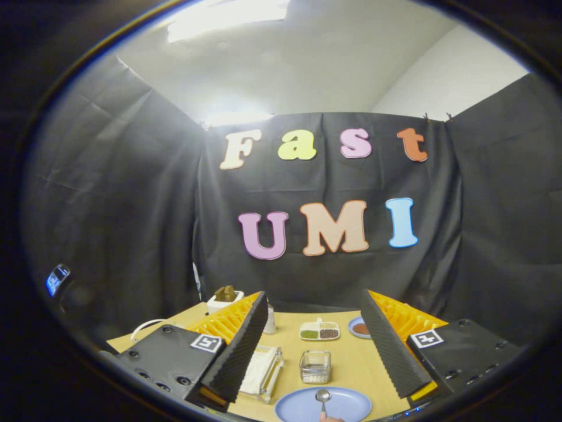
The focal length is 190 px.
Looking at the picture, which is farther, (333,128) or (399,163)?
(333,128)

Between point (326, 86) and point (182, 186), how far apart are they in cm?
232.1

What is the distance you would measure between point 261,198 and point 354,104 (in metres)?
2.572

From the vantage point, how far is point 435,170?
3.018 feet

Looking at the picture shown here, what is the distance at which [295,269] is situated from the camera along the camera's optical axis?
1.025 meters

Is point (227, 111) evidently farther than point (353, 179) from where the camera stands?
Yes

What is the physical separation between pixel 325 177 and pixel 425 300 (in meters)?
1.048

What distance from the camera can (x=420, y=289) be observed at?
77.9cm

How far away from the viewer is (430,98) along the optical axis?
109.6cm

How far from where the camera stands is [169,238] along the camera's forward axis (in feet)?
3.496

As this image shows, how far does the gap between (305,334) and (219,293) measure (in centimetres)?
39.6

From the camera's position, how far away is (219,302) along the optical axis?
2.166ft

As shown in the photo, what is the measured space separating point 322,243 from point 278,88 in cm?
231.0

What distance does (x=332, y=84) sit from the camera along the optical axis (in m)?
2.027

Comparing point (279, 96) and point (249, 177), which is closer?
point (249, 177)

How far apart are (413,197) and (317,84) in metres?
2.189

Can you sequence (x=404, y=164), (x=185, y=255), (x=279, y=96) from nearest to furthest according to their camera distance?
(x=404, y=164), (x=185, y=255), (x=279, y=96)

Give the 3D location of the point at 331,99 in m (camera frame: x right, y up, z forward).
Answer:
(0.652, 1.934, 2.340)

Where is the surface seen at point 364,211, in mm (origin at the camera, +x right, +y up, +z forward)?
(461, 1, 995)

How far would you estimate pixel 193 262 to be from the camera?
1.210 m

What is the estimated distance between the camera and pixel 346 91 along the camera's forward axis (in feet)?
7.087

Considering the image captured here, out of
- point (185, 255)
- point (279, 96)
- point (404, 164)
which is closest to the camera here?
point (404, 164)

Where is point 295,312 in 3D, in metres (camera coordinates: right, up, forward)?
(0.062, -0.675, 0.975)
